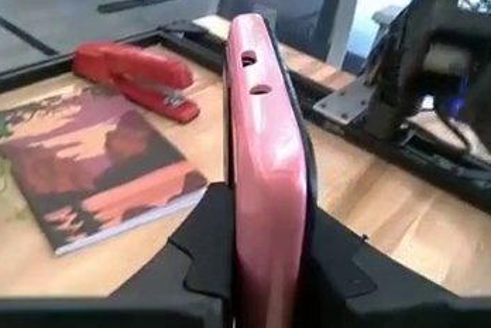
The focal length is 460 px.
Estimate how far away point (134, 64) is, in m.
0.555
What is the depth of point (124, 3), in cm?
325.0
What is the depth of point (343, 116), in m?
0.570
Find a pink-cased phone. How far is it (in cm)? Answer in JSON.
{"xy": [264, 144], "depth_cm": 7.5}
